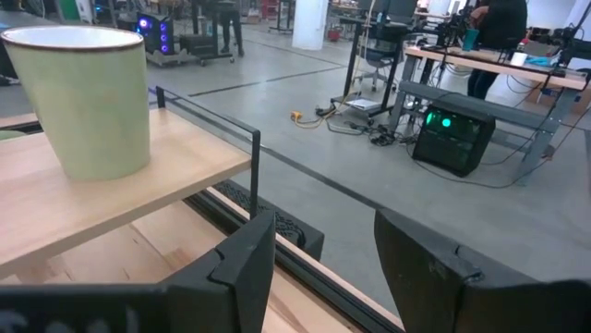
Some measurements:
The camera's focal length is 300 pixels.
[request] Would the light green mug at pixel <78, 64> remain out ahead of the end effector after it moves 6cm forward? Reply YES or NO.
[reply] YES.
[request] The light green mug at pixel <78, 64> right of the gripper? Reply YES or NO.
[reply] NO.
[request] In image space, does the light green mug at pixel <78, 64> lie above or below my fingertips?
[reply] Above.
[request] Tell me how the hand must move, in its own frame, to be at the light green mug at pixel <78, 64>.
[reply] 16.7cm left, then 5.1cm up, then 13.1cm forward.
